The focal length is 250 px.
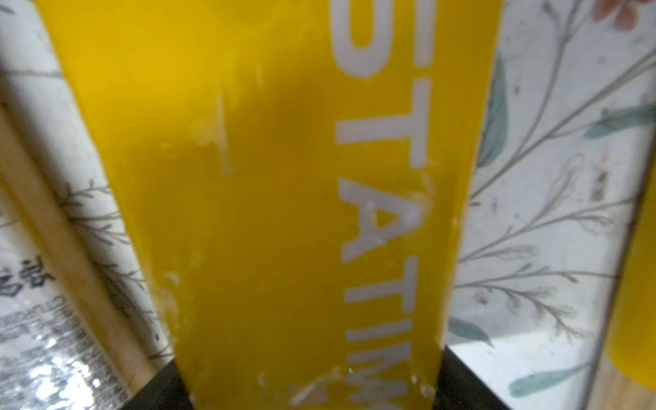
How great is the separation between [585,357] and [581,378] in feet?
0.039

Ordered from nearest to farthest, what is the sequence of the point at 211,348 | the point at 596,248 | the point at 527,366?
1. the point at 211,348
2. the point at 596,248
3. the point at 527,366

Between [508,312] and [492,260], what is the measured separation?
0.076ft

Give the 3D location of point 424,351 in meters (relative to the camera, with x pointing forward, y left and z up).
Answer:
(0.067, -0.026, -0.037)

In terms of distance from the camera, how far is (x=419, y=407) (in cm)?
7.3

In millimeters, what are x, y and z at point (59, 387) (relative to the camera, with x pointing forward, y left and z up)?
(71, 81, -52)

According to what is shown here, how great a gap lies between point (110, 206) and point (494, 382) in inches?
6.13

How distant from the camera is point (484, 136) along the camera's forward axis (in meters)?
0.068

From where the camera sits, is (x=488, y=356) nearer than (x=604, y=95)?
No

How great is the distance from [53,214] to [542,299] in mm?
158

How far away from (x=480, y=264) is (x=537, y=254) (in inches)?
0.71

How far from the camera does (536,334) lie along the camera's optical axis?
0.096 m

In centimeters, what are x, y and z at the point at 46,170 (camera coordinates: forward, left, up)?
(6.8, 8.2, 1.0)

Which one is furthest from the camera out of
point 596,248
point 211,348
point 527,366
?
point 527,366

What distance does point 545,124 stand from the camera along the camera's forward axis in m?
0.068

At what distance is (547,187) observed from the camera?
0.075m

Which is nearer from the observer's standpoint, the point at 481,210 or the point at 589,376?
the point at 481,210

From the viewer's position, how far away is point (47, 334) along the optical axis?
66mm

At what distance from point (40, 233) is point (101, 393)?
5.2cm

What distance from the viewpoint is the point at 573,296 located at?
0.089 m

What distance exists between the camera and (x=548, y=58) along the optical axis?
0.062 meters

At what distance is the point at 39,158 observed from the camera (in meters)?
0.067

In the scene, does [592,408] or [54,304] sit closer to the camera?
[54,304]
